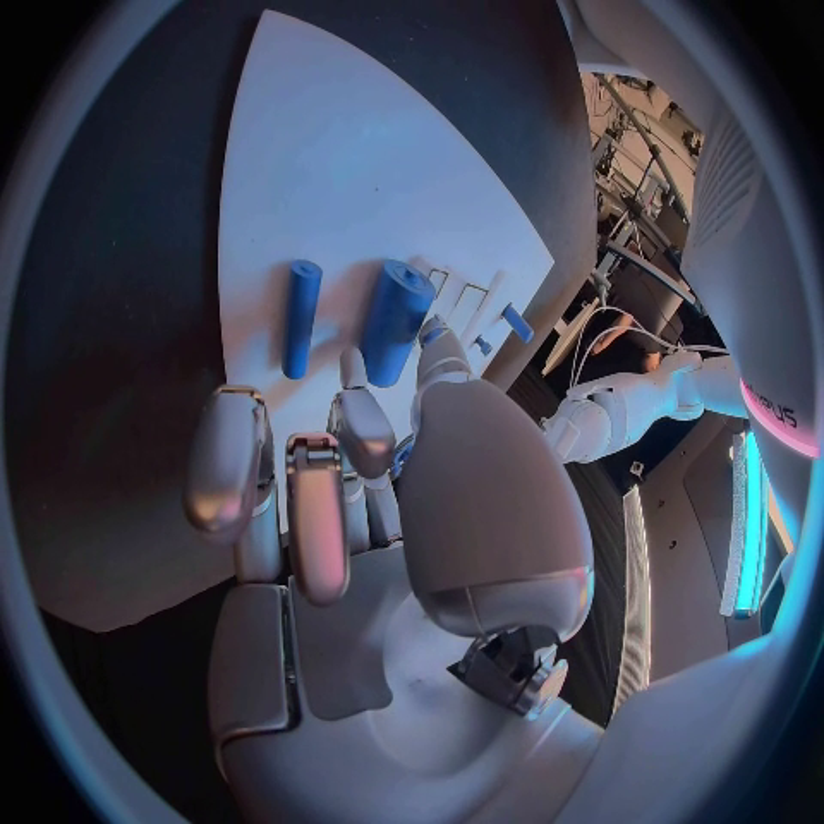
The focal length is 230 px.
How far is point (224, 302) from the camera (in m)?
0.079
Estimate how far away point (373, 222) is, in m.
0.102
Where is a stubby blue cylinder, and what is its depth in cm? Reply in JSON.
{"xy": [304, 275], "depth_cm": 8.6}
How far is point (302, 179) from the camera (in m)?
0.069
